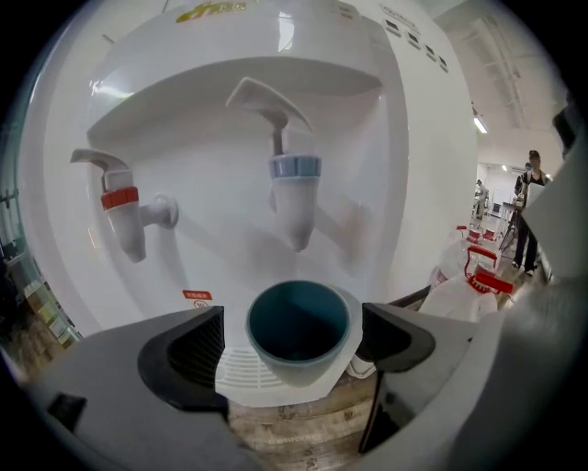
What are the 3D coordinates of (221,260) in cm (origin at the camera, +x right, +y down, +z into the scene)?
(-6.9, 2.4, 12.2)

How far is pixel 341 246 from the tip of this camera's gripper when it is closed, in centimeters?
6.1

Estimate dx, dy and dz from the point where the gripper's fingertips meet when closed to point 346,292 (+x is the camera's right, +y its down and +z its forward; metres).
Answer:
(0.049, 0.010, 0.030)

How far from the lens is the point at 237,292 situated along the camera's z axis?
134mm

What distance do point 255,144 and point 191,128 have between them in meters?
0.05

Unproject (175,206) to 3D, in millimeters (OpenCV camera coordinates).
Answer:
(-104, -26, 99)

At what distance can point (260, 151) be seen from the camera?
9.7 centimetres

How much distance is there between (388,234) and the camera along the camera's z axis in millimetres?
107

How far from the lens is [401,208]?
0.10 metres

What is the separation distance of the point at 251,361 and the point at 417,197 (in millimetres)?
686

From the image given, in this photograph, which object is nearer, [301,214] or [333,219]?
[301,214]

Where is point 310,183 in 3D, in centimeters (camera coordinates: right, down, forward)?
(0.8, -2.4, 6.0)

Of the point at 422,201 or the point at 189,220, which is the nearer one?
the point at 189,220

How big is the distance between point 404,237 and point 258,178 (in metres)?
0.60

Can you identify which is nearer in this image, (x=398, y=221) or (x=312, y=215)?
(x=312, y=215)

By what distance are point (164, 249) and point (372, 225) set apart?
0.645 feet

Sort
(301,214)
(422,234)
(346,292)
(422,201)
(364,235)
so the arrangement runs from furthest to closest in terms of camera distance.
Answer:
(422,234), (422,201), (346,292), (364,235), (301,214)

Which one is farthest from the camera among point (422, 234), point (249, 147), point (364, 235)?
point (422, 234)

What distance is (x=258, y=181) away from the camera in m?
0.10

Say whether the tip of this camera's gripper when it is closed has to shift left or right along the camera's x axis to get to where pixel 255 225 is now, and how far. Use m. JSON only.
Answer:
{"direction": "left", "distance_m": 0.041}

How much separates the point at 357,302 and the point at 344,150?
151 mm

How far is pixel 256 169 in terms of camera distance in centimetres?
10.2

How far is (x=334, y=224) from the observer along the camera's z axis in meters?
0.12

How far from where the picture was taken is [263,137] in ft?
0.30

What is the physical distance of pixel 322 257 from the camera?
0.14 m

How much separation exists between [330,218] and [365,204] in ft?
0.11

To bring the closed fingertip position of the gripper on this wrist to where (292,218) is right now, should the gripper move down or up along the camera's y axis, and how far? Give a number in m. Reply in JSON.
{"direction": "up", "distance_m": 0.062}
